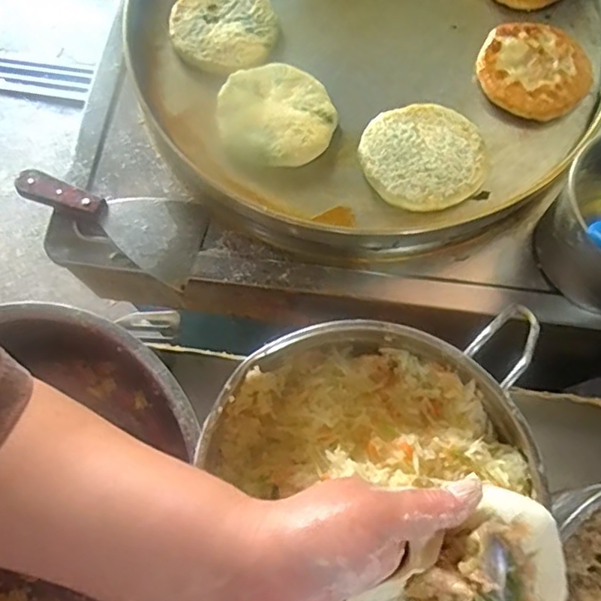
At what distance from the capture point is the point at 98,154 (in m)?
0.633

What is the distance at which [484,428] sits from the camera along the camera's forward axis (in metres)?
0.381

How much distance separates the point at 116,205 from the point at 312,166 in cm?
21.1

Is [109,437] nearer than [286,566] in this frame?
No

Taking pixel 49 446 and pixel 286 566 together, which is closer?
pixel 286 566

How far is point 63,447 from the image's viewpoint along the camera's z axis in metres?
0.289

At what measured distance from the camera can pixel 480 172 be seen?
565 mm

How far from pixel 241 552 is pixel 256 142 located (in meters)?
0.418

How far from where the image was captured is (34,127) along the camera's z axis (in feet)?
4.557

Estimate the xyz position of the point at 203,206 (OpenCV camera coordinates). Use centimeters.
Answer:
(-10.5, -10.2, 61.8)

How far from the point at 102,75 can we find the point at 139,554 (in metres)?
0.569

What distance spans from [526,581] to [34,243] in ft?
4.167

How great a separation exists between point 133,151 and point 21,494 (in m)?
0.449

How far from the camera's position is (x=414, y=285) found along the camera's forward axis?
0.614 metres

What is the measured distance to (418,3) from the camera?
64.6 cm

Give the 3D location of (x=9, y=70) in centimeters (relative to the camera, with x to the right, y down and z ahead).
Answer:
(-76.2, -60.3, 146.7)

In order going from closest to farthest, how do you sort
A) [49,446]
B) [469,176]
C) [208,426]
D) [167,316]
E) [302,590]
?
1. [302,590]
2. [49,446]
3. [208,426]
4. [167,316]
5. [469,176]

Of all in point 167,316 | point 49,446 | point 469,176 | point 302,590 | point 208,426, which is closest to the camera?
point 302,590

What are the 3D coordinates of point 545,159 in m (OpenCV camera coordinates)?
(0.247, -0.144, 0.592)

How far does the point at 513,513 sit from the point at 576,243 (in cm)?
30.0

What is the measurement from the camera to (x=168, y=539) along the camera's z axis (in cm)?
26.9

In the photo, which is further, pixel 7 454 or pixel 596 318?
pixel 596 318

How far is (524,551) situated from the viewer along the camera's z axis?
0.978 ft
